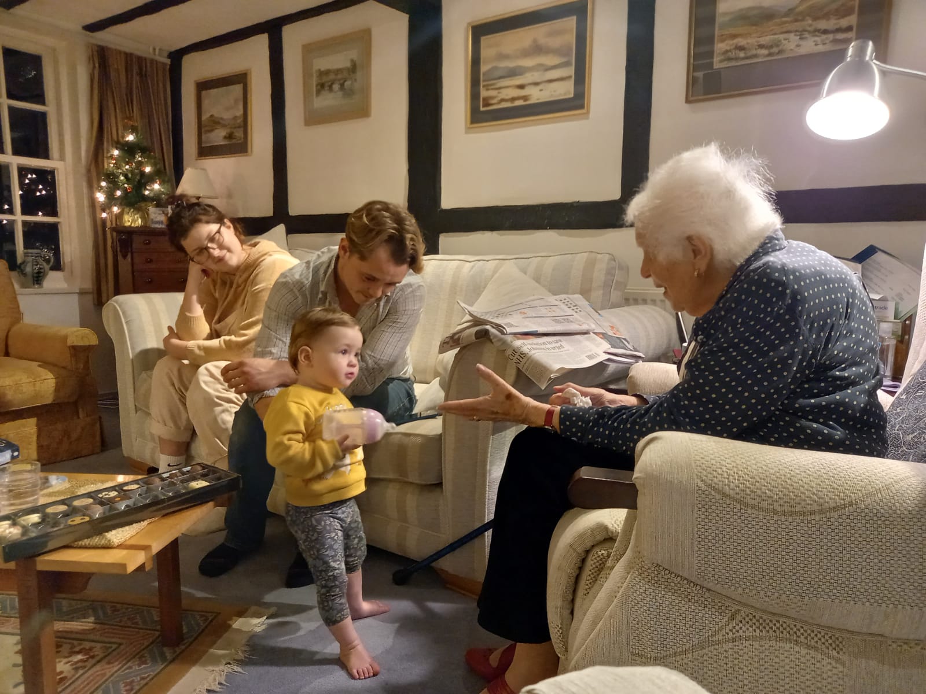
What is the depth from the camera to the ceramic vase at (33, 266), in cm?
375.4
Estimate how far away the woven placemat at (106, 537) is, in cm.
123.7
